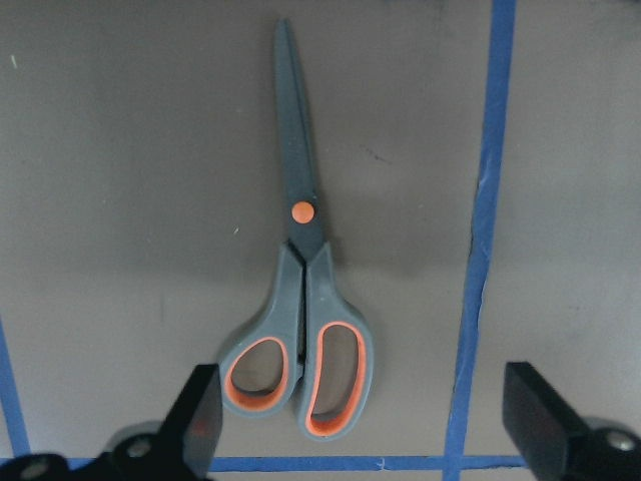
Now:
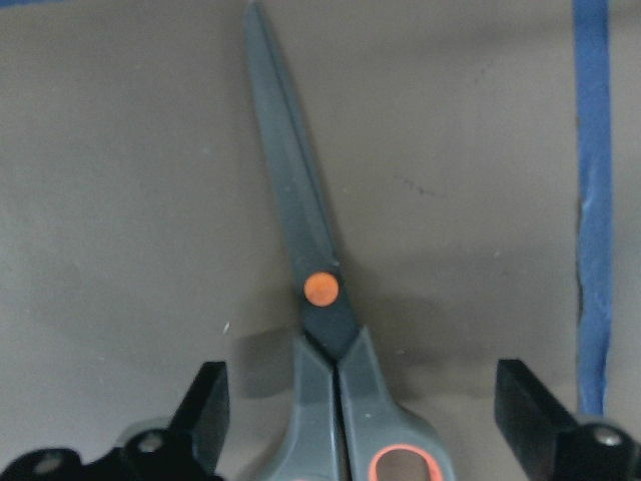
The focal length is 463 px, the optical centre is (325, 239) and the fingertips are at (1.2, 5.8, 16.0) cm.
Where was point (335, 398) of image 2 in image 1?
[302, 285]
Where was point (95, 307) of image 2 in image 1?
[150, 204]
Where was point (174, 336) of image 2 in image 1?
[200, 231]
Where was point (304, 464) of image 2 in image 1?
[276, 327]
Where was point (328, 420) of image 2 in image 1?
[295, 299]
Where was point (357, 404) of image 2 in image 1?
[316, 291]
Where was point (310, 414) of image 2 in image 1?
[285, 294]
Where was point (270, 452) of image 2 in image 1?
[253, 319]
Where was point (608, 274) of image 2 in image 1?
[491, 230]
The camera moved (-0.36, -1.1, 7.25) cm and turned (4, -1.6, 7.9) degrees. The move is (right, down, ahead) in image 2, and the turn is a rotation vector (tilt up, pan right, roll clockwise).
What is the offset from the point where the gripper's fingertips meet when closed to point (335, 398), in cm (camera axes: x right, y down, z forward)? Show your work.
Same point in image 1: (302, 285)
Lens distortion: small
Without the rotation = (302, 285) rotated by (-4, 1.6, -7.9) degrees = (324, 320)
Parallax in y = 320 - 398 = -78 px
Pixels from centre = 320 - 239 = 81 px
Depth = (focal length × move down - pixels from centre × move ahead) / parallax = (463 × (-1.1) - 81 × 7.25) / (-78) = (-509.3 - 587.25) / (-78) = -1096.55 / (-78) = 14.1 cm
Right of the camera = (x - centre x) × depth / focal length = (335 - 325) × 14.1 / 463 = 0.3 cm
Down from the camera = (y - centre y) × depth / focal length = (398 - 239) × 14.1 / 463 = 4.8 cm
From the fingertips = (right, down, depth) - fingertips = (0.3, 4.8, 14.1) - (1.2, 5.8, 16.0) = (-0.9, -1.0, -1.9) cm
If I closed now, would that point be between the fingertips? maybe
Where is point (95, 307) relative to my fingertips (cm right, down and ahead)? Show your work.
Same point in image 1: (150, 204)
Lens distortion: small
Without the rotation = (150, 204) rotated by (-4, 1.6, -7.9) degrees = (164, 260)
Parallax in x = 164 - 95 = 69 px
Pixels from centre = 164 - 325 = -161 px
Depth = (focal length × move right - pixels from centre × move ahead) / parallax = (463 × (-0.36) - (-161) × 7.25) / 69 = (-166.68 - (-1167.25)) / 69 = 1000.57 / 69 = 14.5 cm
Right of the camera = (x - centre x) × depth / focal length = (95 - 325) × 14.5 / 463 = -7.2 cm
Down from the camera = (y - centre y) × depth / focal length = (307 - 239) × 14.5 / 463 = 2.1 cm
From the fingertips = (right, down, depth) - fingertips = (-7.2, 2.1, 14.5) - (1.2, 5.8, 16.0) = (-8.4, -3.7, -1.5) cm
If I closed now, would that point be between the fingertips? no
